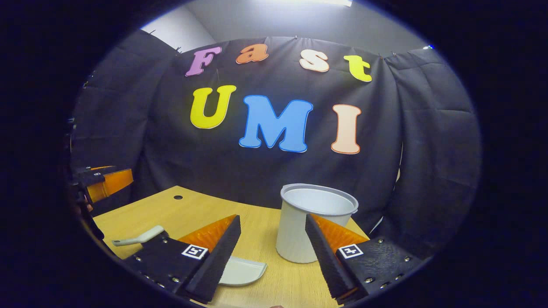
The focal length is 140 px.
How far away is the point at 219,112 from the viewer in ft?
2.269

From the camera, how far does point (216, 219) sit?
478 millimetres

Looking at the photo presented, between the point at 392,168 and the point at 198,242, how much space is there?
946 millimetres

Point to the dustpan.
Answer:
[240,271]

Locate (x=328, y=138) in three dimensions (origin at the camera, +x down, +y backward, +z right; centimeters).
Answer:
(-9.0, -64.8, 26.5)

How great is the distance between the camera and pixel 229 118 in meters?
0.686

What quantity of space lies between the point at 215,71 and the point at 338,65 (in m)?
0.746

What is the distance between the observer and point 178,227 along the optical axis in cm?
34.6

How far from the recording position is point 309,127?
655 millimetres

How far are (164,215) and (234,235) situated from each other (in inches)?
20.25

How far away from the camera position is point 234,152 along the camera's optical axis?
2.277ft

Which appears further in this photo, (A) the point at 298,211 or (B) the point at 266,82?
(B) the point at 266,82

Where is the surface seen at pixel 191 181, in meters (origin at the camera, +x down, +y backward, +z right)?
(0.188, -0.730, -0.505)

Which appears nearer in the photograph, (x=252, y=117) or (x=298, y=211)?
(x=298, y=211)

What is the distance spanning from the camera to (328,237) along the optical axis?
3.45 inches

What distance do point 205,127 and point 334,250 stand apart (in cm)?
80.3

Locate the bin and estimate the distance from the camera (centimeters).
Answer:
[296, 235], 26.4 centimeters

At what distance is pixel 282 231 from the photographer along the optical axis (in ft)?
0.986
